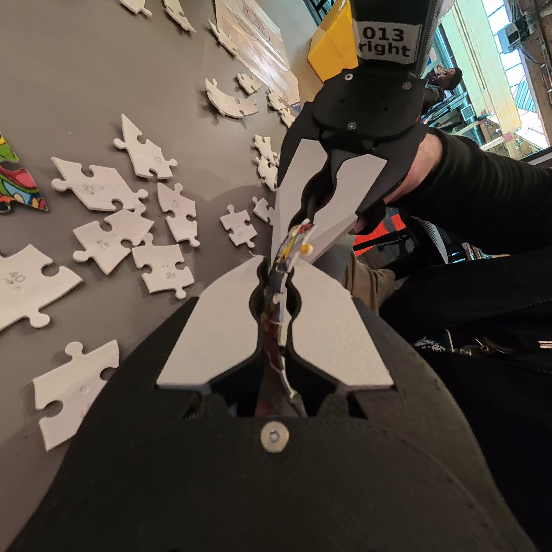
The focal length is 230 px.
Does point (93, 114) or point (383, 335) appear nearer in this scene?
point (383, 335)

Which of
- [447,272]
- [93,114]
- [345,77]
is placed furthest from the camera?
[447,272]

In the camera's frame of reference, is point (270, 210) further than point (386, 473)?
Yes

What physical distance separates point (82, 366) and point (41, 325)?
23 mm

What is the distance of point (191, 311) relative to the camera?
87 millimetres

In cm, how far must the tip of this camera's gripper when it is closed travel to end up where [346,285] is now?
25.0

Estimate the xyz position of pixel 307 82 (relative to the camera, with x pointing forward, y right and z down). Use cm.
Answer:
(43.7, 5.9, -36.4)

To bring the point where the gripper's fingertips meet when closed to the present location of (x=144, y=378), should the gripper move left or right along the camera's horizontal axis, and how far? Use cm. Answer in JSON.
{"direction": "left", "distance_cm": 3.7}

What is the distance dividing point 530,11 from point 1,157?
7.481 metres

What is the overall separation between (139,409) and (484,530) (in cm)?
7.1

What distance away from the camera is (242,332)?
0.256 feet

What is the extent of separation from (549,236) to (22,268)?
0.474 m

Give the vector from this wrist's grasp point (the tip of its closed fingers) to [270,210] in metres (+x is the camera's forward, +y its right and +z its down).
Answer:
(0.084, -0.006, -0.054)

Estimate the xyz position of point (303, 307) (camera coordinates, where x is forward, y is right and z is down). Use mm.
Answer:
(89, 11, 12)

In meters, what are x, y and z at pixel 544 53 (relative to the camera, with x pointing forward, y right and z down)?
(4.090, 4.740, -3.937)

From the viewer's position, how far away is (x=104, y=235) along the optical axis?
0.119 meters

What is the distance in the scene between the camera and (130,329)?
115 mm

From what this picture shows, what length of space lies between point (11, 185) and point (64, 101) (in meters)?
0.066

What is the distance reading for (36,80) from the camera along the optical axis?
122 millimetres

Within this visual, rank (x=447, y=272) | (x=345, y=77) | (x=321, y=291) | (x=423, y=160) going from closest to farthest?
(x=321, y=291), (x=345, y=77), (x=423, y=160), (x=447, y=272)

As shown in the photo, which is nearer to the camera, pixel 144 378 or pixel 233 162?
pixel 144 378

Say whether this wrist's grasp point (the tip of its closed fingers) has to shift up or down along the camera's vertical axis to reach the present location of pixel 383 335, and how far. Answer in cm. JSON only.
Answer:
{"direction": "down", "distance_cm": 3.0}

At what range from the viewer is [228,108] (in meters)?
0.230

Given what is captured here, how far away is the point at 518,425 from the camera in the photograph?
188 mm

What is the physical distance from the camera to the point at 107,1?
0.171m

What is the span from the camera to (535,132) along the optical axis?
4.490m

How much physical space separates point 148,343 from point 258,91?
33.6 centimetres
